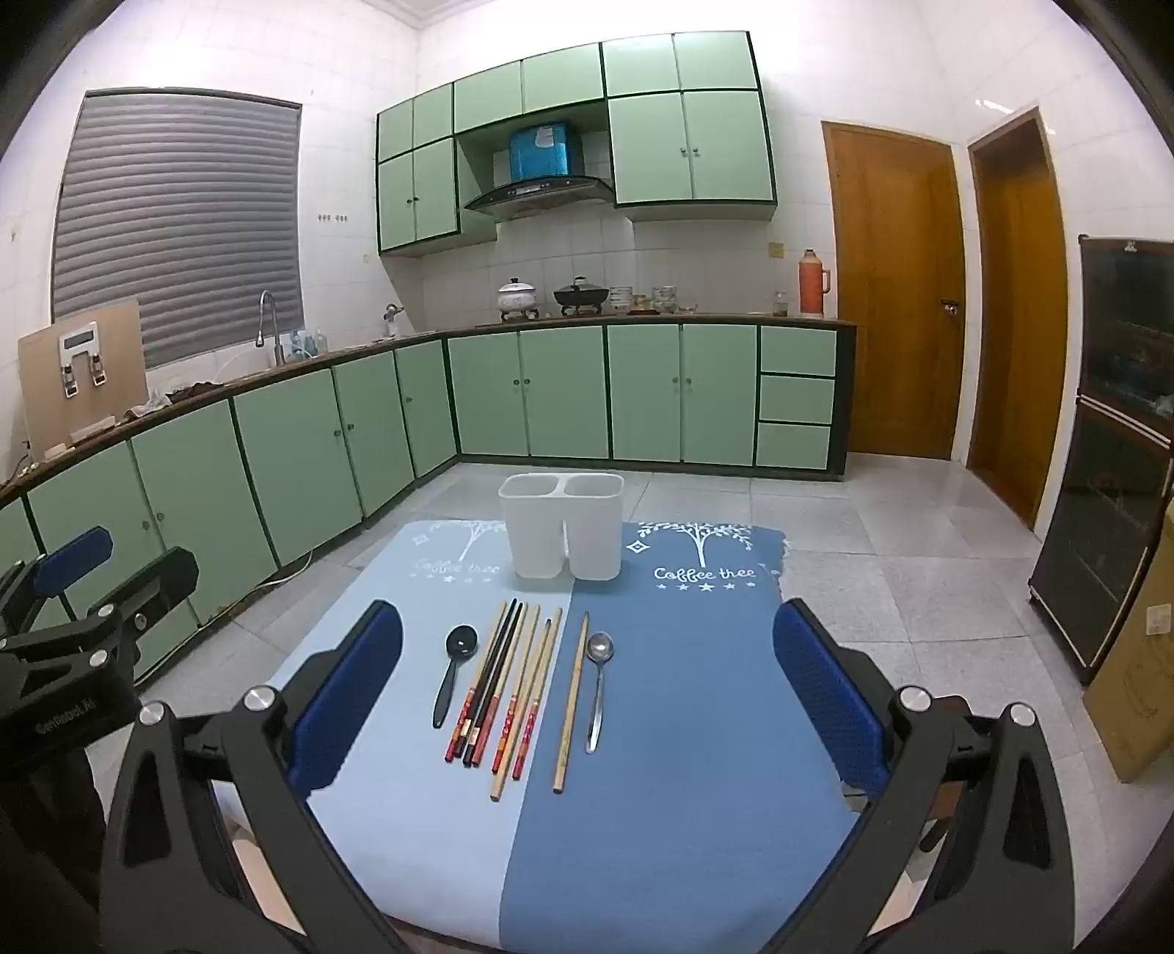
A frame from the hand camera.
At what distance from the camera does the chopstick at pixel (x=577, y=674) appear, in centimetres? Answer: About 41.8 cm
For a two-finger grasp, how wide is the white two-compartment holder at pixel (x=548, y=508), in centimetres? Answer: About 14.5 cm
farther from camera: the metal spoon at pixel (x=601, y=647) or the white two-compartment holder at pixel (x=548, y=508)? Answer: The white two-compartment holder
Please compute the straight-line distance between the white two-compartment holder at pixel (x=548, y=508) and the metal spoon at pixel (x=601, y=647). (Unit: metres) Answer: About 0.179 m
